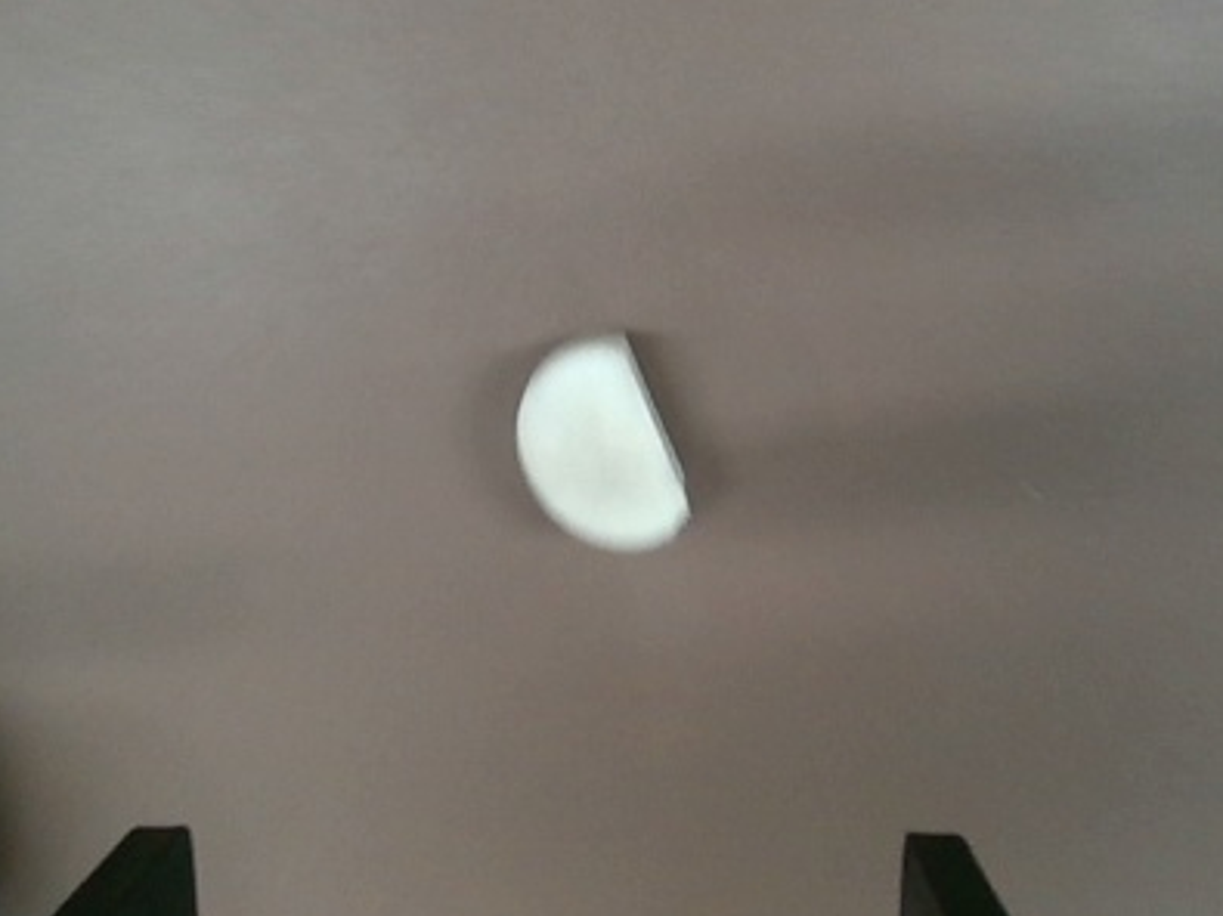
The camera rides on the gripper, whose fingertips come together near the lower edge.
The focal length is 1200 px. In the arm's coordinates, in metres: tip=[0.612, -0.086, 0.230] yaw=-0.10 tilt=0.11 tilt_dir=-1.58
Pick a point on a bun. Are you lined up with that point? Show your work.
Bun: pixel (602, 447)
Going straight down, the gripper lands at: (581, 527)
Offset right in the image ≈ 0.007 m
Offset up in the image ≈ 0.024 m
Image right, in the arm's axes = (cos(yaw), sin(yaw)) = (cos(-0.10), sin(-0.10)) = (0.995, -0.100)
Image up, in the arm's axes = (-sin(yaw), cos(yaw)) = (0.100, 0.995)
Move = offset right × image right + offset up × image up = 0.007 × (0.995, -0.100) + 0.024 × (0.100, 0.995) = (0.009, 0.023) m
Goal = tip + move = (0.612, -0.086) + (0.009, 0.023) = (0.621, -0.063) m
Distance to move = √(0.009² + 0.023²) = 0.025 m
Lined up (within 0.02 m)? 0.025 ≥ 0.02, so no
